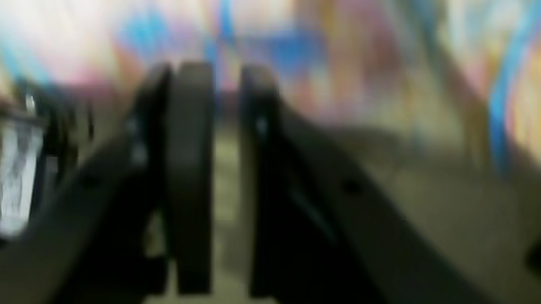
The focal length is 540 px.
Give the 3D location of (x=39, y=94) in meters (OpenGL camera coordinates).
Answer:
(-0.067, 0.017, -0.151)

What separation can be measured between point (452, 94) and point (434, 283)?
0.362ft

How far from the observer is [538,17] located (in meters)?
0.163

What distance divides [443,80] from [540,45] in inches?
1.16

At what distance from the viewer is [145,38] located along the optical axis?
0.496 feet

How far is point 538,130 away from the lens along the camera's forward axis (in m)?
0.171

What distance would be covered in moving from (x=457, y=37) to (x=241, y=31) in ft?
0.206

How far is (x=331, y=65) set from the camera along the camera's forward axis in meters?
0.160

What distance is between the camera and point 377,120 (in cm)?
16.6

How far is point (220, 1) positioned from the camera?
15.2 cm

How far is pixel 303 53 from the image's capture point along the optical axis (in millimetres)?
158

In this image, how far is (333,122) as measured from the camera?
16.4cm

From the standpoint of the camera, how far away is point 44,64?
15.0cm

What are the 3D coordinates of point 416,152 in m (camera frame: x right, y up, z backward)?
(0.043, 0.000, -0.169)

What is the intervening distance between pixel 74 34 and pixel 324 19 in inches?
2.81

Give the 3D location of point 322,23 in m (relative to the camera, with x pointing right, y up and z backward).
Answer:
(0.014, 0.037, -0.156)
